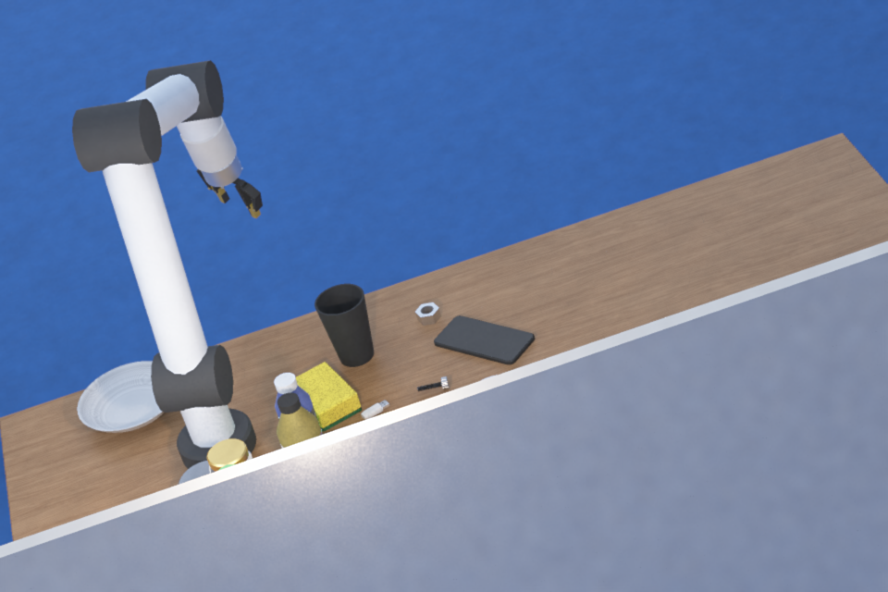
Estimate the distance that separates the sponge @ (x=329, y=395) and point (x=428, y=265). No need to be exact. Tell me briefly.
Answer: I'd say 158 cm.
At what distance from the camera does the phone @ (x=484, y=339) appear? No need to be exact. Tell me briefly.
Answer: About 291 cm.
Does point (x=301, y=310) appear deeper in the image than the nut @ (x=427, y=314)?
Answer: Yes.
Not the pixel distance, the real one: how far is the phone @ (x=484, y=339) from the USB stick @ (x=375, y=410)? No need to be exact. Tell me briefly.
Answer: It's about 20 cm.
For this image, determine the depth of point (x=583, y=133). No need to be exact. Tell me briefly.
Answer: It's about 469 cm away.
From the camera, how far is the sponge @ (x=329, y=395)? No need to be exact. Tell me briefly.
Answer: It's roughly 285 cm from the lens.
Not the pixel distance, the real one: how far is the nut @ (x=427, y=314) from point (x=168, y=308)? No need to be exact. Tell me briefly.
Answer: About 46 cm apart.
